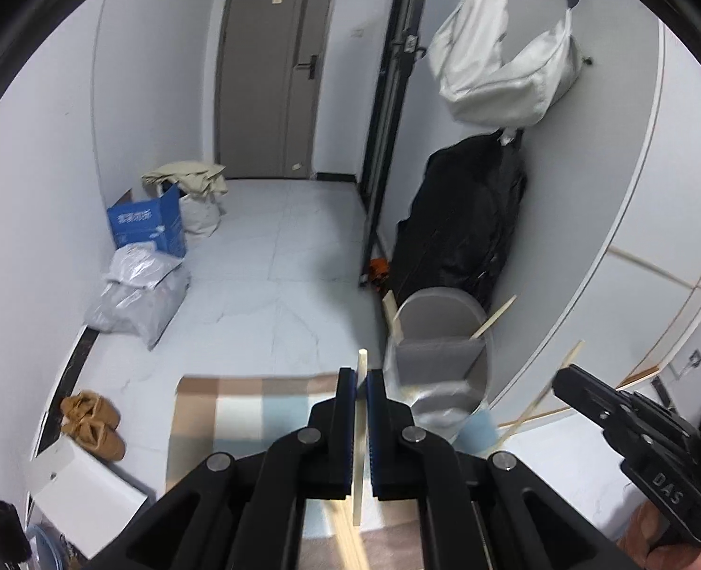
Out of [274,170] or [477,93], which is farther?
[274,170]

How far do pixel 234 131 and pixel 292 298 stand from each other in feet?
5.61

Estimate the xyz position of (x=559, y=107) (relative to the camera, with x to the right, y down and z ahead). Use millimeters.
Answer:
(349, -315, 327)

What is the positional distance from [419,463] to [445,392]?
0.23m

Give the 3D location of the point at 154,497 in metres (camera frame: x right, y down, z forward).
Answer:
(-0.510, 0.523, 0.459)

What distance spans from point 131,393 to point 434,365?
0.92 metres

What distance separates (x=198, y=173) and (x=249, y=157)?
106.5 centimetres

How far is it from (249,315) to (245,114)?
1.78 m

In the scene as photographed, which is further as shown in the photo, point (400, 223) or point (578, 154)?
point (400, 223)

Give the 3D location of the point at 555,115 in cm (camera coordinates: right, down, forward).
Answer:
(34.6, -30.4, 34.3)

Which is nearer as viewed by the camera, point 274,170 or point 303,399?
point 303,399

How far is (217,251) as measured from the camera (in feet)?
4.40

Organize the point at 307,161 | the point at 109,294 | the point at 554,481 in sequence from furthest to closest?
the point at 307,161 > the point at 109,294 > the point at 554,481

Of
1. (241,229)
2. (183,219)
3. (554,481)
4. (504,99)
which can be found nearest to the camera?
(504,99)

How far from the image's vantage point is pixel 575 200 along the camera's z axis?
13.06 inches

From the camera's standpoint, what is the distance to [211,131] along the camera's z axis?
1897mm

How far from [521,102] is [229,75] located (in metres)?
2.30

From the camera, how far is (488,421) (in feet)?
1.15

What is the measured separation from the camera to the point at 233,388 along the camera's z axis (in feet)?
1.16

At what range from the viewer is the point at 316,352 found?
939 mm

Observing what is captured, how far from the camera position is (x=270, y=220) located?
1.66m

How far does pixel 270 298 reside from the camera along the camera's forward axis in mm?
1122

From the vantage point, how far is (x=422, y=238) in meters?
0.58
